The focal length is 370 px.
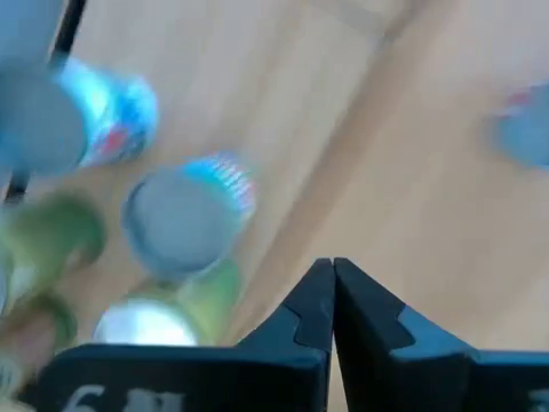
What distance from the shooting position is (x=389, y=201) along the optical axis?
0.314m

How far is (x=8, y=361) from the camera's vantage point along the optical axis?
0.267 metres

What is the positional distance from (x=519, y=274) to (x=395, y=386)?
32.9 cm

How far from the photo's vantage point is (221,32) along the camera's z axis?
256 millimetres

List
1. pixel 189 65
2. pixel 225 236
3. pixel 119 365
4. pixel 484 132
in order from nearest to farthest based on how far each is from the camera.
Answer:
pixel 119 365, pixel 225 236, pixel 189 65, pixel 484 132

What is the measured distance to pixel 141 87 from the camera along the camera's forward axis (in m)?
0.268

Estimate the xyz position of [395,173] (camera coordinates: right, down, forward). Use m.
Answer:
(0.102, -0.027, 0.308)

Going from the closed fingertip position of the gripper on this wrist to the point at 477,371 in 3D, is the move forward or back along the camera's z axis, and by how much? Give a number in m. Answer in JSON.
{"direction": "back", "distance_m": 0.074}

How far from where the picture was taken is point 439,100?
28.9 centimetres

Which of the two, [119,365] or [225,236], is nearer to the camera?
[119,365]

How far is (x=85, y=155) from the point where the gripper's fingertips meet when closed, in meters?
0.163

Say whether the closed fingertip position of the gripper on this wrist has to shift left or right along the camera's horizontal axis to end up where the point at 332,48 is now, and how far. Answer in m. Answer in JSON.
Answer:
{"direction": "right", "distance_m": 0.023}

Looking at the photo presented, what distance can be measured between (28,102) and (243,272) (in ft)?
0.590

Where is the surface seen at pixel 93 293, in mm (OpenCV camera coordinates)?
(-154, 74, 321)

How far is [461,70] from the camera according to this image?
281 millimetres

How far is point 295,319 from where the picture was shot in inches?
2.64

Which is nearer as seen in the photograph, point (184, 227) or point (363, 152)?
point (184, 227)

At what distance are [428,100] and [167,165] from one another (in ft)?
0.691

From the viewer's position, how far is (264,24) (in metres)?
0.251

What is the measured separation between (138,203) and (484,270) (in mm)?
290

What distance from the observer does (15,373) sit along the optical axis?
27.2 centimetres

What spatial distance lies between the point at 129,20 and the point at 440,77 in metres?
0.234

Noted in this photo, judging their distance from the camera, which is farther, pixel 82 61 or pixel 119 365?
pixel 82 61

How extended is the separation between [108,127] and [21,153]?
0.049 m

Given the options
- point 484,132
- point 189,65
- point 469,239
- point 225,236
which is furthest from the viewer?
point 469,239

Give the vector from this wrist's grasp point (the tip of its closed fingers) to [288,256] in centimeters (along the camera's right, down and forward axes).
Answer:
(-0.3, 2.6, 23.0)

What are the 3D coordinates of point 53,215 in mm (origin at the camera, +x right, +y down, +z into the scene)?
(-153, 7, 263)
